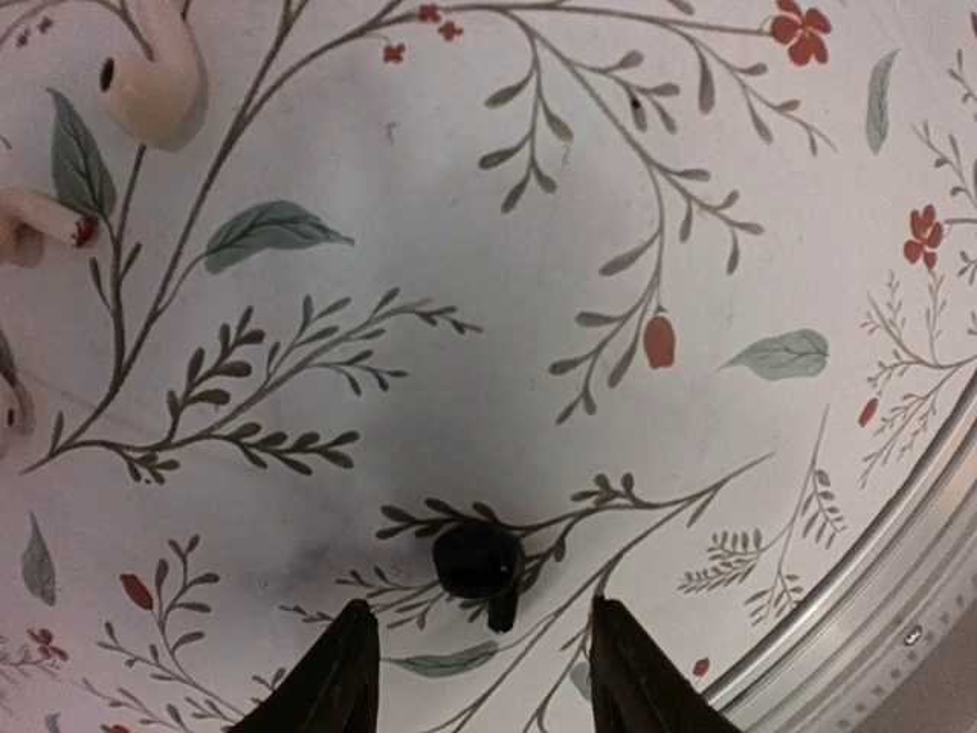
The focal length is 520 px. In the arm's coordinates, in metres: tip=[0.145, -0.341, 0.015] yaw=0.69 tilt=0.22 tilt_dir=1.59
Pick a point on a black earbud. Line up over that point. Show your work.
Black earbud: pixel (480, 558)
Where the gripper would land: (481, 600)
Gap right in the image ≈ -0.001 m
Gap up in the image ≈ 0.010 m
Image right, in the arm's axes = (cos(yaw), sin(yaw)) = (cos(0.69), sin(0.69)) = (0.771, 0.637)
Image up, in the arm's axes = (-sin(yaw), cos(yaw)) = (-0.637, 0.771)
Move = gap right * image right + gap up * image up = -0.001 * (0.771, 0.637) + 0.010 * (-0.637, 0.771) = (-0.007, 0.007) m
Target = tip + move = (0.145, -0.341) + (-0.007, 0.007) = (0.138, -0.334) m
Distance to move = sqrt((-0.007)^2 + 0.007^2) = 0.010 m
Lined up before the move (within 0.02 m)? 0.010 < 0.02, so yes
